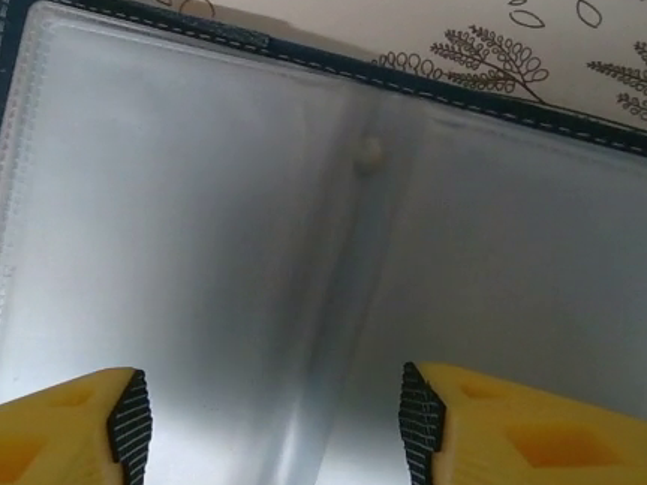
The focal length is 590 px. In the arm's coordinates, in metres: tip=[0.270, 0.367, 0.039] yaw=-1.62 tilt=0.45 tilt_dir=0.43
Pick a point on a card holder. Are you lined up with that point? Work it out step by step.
Card holder: pixel (235, 231)
Going straight down, the gripper lands at: (292, 355)
Gap right in the image ≈ -0.010 m
Gap up in the image ≈ 0.024 m
Image right, in the arm's axes = (cos(yaw), sin(yaw)) = (cos(-1.62), sin(-1.62)) = (-0.049, -0.999)
Image up, in the arm's axes = (-sin(yaw), cos(yaw)) = (0.999, -0.049)
Move = gap right × image right + gap up × image up = -0.010 × (-0.049, -0.999) + 0.024 × (0.999, -0.049) = (0.024, 0.009) m
Goal = tip + move = (0.270, 0.367) + (0.024, 0.009) = (0.294, 0.376) m
Length of the move = √(0.024² + 0.009²) = 0.026 m
Lined up (within 0.02 m)? 0.026 ≥ 0.02, so no
